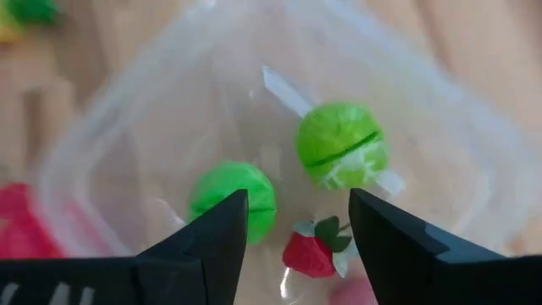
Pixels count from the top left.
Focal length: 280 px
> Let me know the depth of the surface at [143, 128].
20.3 centimetres
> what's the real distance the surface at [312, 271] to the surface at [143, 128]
15.4 centimetres
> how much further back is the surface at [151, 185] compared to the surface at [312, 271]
4.4 centimetres
